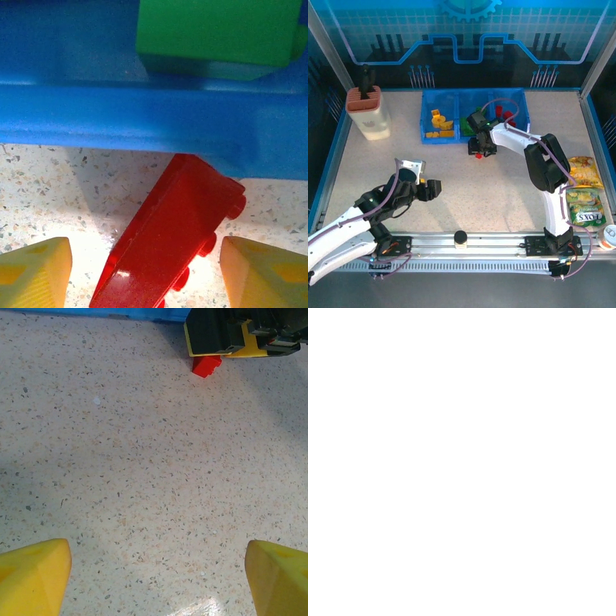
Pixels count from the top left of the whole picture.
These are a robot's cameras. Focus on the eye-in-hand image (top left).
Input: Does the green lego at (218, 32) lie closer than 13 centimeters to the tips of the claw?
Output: yes
